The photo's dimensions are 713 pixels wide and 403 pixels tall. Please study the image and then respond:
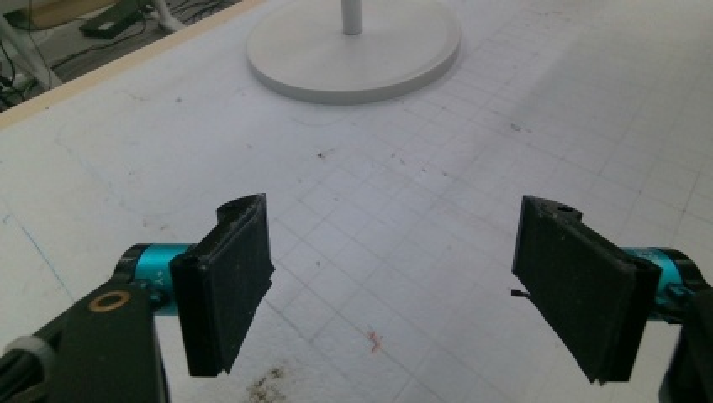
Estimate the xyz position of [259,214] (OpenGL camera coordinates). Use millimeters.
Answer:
(-26, -3, -99)

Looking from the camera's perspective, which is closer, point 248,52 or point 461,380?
point 461,380

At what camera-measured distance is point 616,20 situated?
365 mm

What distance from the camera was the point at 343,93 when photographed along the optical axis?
300 millimetres

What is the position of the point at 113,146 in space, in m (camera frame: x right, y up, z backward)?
(-0.196, 0.044, -0.292)

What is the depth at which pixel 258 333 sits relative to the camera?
0.618 ft

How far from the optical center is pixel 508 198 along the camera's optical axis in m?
0.233

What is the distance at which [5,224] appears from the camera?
0.812ft

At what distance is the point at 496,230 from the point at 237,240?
17.6cm

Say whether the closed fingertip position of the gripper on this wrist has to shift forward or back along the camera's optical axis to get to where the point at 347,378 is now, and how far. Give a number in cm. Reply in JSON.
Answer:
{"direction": "forward", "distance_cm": 5.8}

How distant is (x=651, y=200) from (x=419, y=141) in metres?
0.151

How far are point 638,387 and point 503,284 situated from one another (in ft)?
0.228

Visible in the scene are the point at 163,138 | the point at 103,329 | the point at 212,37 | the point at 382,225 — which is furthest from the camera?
the point at 212,37

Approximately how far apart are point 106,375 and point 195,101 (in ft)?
1.038

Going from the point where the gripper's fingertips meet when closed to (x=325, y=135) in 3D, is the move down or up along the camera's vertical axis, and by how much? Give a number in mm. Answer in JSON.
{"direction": "up", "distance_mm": 59}

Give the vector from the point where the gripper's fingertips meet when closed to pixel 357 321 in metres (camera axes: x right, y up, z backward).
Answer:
(-0.009, -0.055, -0.076)

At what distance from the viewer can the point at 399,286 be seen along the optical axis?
0.656ft

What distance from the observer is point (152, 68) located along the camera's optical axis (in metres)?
0.367

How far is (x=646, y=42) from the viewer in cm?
33.7

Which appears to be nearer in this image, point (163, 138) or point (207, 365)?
point (207, 365)

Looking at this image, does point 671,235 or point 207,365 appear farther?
point 671,235

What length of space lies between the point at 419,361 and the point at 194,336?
0.429ft

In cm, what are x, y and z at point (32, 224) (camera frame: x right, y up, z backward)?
(-22.0, -1.5, -24.6)

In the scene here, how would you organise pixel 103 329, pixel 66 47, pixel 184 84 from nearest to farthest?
pixel 103 329, pixel 184 84, pixel 66 47

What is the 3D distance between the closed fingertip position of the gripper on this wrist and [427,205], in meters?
0.125

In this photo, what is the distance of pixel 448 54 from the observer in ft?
1.070

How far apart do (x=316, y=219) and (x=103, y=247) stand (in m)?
0.136
